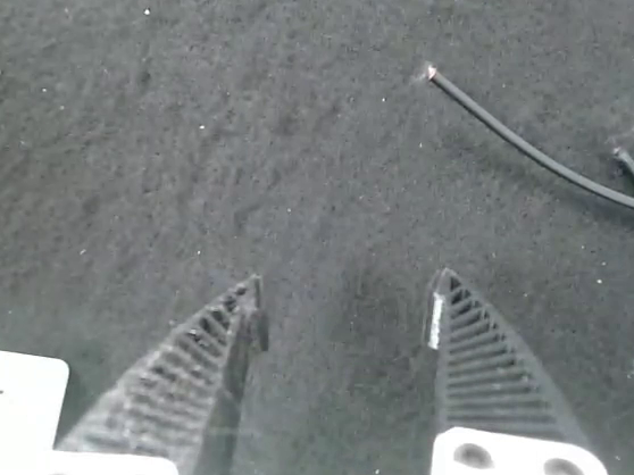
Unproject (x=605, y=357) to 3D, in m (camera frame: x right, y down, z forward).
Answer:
(0.082, 0.034, 0.150)

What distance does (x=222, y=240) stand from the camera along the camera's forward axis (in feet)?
0.523

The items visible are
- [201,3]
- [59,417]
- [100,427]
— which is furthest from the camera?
[201,3]

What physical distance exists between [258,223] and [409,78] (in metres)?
0.067

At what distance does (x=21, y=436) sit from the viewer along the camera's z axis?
14.8 cm

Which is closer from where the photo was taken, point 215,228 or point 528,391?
point 528,391

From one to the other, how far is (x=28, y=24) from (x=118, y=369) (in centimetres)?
12.0

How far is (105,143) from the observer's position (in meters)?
0.166

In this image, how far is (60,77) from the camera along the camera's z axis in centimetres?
17.0

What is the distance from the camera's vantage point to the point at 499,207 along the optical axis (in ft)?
0.519

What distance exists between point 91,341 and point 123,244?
0.030 metres

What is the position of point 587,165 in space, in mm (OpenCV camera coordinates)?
(83, -22, 159)

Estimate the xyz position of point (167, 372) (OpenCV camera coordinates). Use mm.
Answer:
(-27, 24, 94)

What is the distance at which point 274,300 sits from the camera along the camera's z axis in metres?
0.156

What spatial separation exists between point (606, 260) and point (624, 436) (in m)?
0.049

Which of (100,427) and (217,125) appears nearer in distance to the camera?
(100,427)

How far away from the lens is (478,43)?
167mm

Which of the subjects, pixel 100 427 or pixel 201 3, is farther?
pixel 201 3

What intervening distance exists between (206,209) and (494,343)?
9.6 cm

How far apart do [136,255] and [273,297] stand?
0.044 m

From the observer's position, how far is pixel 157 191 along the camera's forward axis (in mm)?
163

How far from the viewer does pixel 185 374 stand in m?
0.094

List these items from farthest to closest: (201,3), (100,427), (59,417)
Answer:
(201,3)
(59,417)
(100,427)
